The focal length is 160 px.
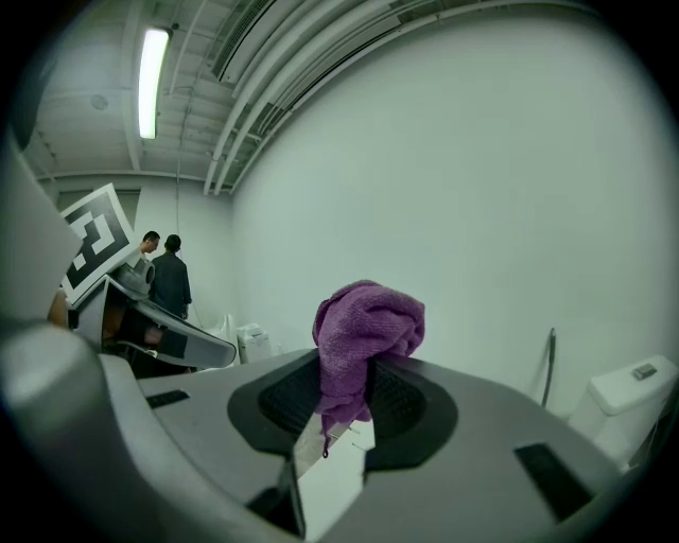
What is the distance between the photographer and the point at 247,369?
6.9 centimetres

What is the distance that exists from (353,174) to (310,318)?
0.981m

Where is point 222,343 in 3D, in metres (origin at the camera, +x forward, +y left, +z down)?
(0.119, 0.110, 0.065)

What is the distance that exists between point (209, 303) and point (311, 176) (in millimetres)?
2466

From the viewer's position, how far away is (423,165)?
0.583 m

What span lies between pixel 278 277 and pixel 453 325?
1322mm

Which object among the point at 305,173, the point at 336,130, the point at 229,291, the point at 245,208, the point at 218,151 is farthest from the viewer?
the point at 229,291

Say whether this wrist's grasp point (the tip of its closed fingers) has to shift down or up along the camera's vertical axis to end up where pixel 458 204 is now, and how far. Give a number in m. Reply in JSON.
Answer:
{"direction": "up", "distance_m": 0.314}

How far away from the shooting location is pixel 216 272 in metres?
2.233

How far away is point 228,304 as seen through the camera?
7.631 ft

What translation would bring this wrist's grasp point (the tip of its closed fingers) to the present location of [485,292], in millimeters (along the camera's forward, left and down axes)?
(369, -526, 22)

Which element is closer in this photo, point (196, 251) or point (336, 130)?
point (336, 130)

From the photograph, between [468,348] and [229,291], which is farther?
[229,291]

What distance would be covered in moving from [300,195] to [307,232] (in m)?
0.308

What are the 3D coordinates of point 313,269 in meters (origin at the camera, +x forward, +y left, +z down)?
(1.067, 0.200, -0.012)

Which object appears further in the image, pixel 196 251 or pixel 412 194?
pixel 196 251

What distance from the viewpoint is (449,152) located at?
1.658ft

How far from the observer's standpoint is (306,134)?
107.0 centimetres

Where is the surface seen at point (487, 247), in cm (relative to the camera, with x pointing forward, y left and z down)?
(46.5, -51.9, -8.7)

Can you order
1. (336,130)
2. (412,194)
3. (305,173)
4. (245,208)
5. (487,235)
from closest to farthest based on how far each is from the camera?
(487,235), (412,194), (336,130), (305,173), (245,208)

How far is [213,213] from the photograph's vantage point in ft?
7.295

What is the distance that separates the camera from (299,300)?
1.196m

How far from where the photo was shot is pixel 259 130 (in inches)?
51.71

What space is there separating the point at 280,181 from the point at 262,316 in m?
1.427

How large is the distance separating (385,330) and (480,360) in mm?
712

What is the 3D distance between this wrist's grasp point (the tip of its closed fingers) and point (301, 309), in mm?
1147

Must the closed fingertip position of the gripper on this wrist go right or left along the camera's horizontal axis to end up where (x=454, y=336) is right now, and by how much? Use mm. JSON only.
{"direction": "right", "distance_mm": 455}
